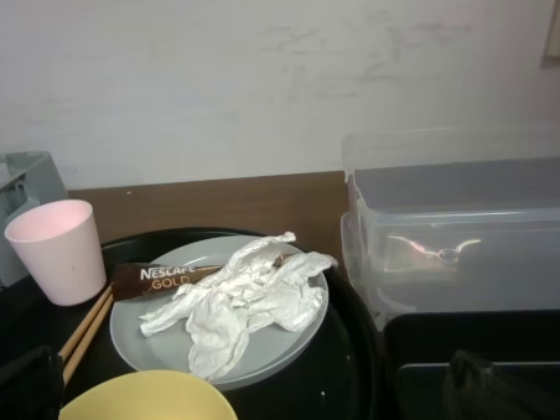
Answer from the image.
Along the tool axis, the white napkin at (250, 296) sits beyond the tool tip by 204 millimeters.
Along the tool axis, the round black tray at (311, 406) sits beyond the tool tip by 120 millimeters.
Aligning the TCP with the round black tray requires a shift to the right.
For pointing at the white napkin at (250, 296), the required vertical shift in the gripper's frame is down.
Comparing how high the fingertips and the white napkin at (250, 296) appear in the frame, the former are lower.
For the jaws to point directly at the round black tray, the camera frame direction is down.
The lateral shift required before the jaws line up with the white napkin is 2 millimeters to the left.
